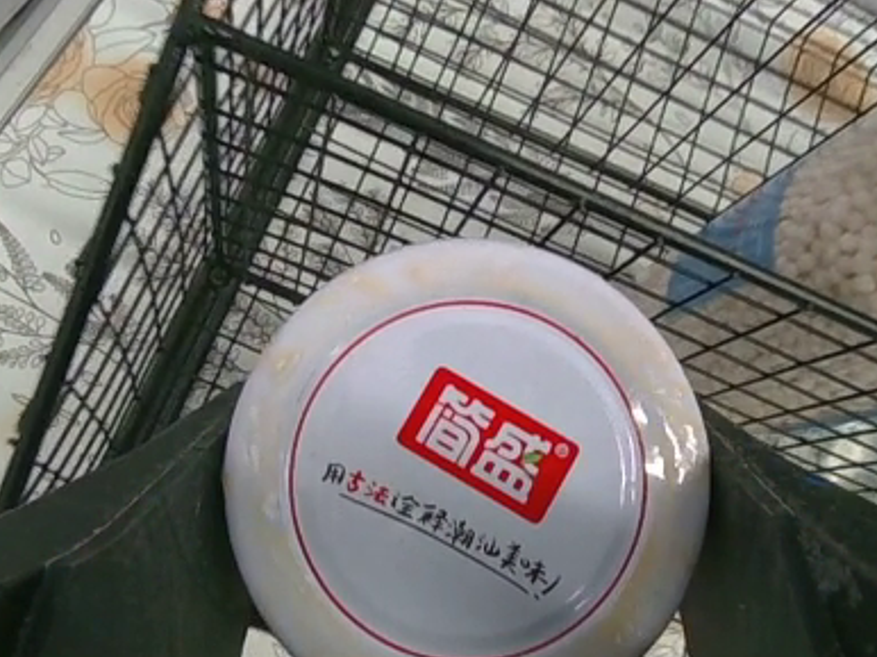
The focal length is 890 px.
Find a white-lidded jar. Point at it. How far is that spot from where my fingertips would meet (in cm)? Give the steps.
Where the fingertips would meet: pixel (467, 407), depth ≈ 14.9 cm
White-lidded jar: pixel (471, 451), depth ≈ 11.0 cm
Forward = object depth - fingertip depth = 11.0 - 14.9 = -3.9 cm
Right of the fingertips ≈ 0.1 cm
Down from the fingertips ≈ 0.1 cm
Distance = sqrt(forward^2 + right^2 + down^2) = sqrt((-3.9)^2 + 0.1^2 + 0.1^2) = 3.9 cm
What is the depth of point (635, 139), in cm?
32.1
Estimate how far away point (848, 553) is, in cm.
8.0
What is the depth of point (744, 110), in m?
0.335
